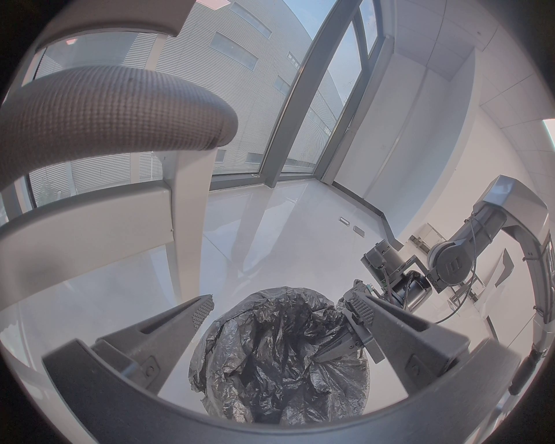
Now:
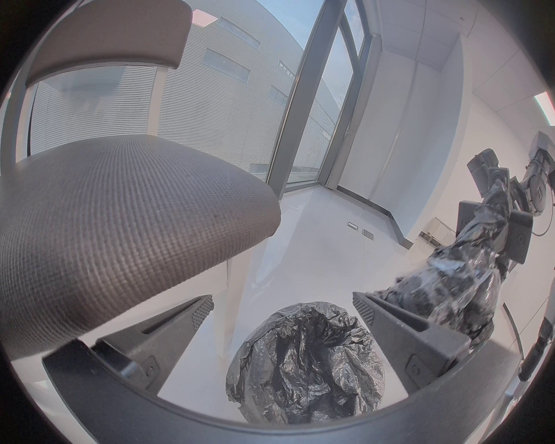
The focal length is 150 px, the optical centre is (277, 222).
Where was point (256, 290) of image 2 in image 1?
[239, 277]
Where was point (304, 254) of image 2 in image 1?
[292, 244]
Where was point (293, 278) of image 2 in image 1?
[278, 267]
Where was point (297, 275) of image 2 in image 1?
[283, 264]
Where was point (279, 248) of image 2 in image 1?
[267, 236]
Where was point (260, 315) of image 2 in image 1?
[240, 302]
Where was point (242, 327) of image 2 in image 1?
[221, 313]
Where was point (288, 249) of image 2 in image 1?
[276, 238]
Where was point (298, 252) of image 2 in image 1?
[286, 242]
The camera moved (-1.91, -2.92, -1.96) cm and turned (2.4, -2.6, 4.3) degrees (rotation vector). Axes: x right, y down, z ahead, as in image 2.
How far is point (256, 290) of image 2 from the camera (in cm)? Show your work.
Same point in image 1: (239, 277)
Lens distortion: small
Without the rotation = (239, 277) rotated by (-2.4, 2.6, -4.3) degrees = (250, 286)
Disparity in x = 250 - 256 = -6 px, too small to triangulate
Depth by eye ≈ 52.3 cm
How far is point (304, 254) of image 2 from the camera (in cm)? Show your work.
Same point in image 1: (292, 244)
Lens distortion: small
Without the rotation = (292, 244) rotated by (-2.4, 2.6, -4.3) degrees = (301, 249)
Disparity in y = 249 - 254 = -5 px, too small to triangulate
Depth by eye ≈ 77.0 cm
